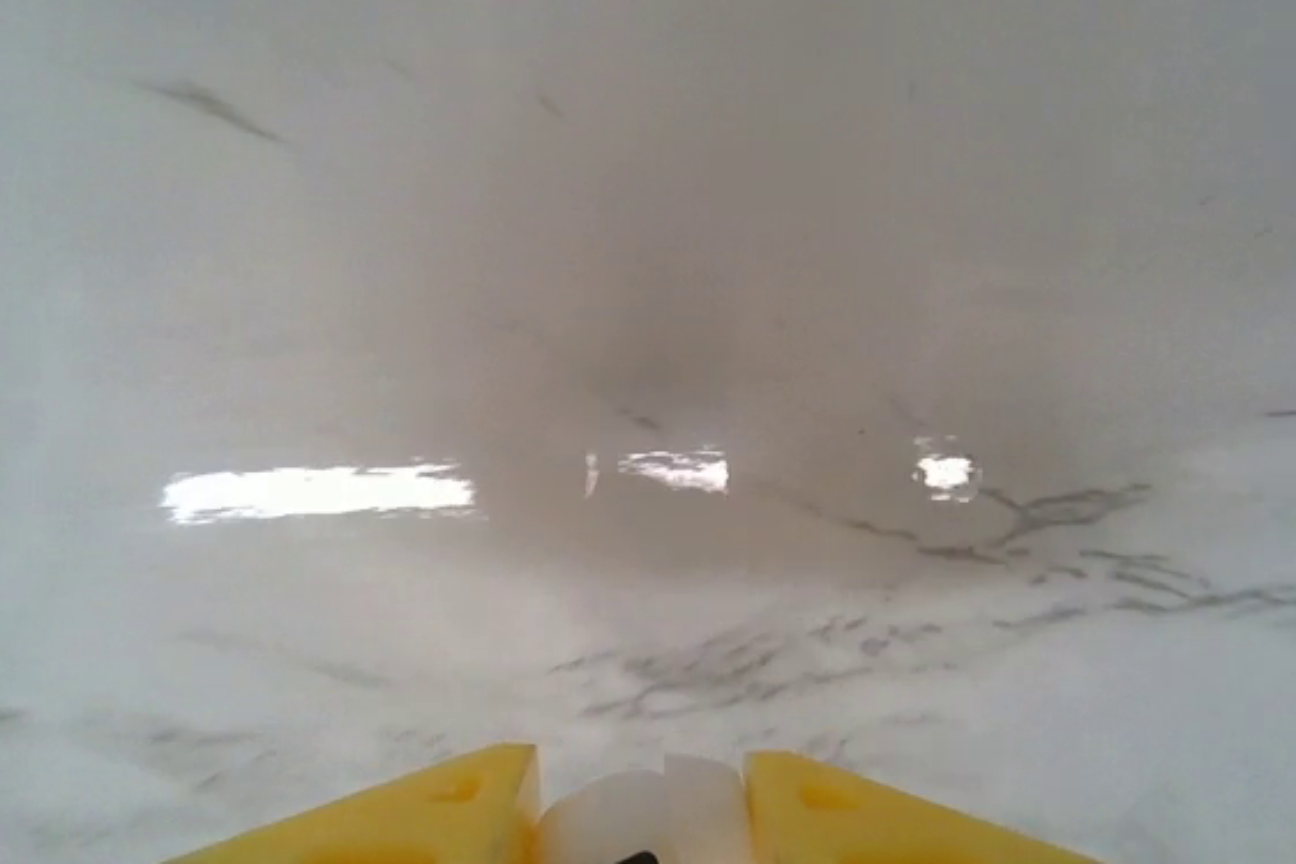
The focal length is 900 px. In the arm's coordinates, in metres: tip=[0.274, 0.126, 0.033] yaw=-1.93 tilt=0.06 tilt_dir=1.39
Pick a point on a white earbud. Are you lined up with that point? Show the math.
White earbud: pixel (644, 844)
Where the gripper would land: (649, 777)
Offset right in the picture ≈ 0.000 m
Offset up in the picture ≈ 0.002 m
Picture right, in the arm's axes = (cos(yaw), sin(yaw)) = (cos(-1.93), sin(-1.93)) = (-0.352, -0.936)
Picture up, in the arm's axes = (-sin(yaw), cos(yaw)) = (0.936, -0.352)
Move = offset right × picture right + offset up × picture up = 0.000 × (-0.352, -0.936) + 0.002 × (0.936, -0.352) = (0.002, -0.001) m
Target = tip + move = (0.274, 0.126) + (0.002, -0.001) = (0.276, 0.125) m
Distance to move = √(0.002² + (-0.001)²) = 0.002 m
Lined up (within 0.02 m)? 0.002 < 0.02, so yes
